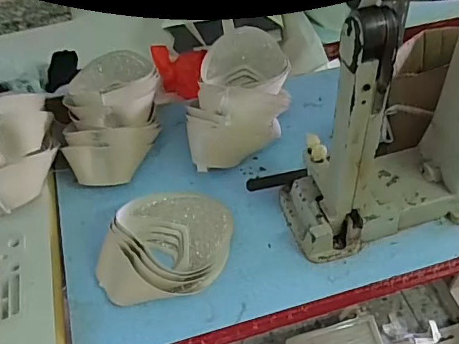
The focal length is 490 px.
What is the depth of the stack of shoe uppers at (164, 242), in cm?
72.4
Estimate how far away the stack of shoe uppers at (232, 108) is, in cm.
88.3
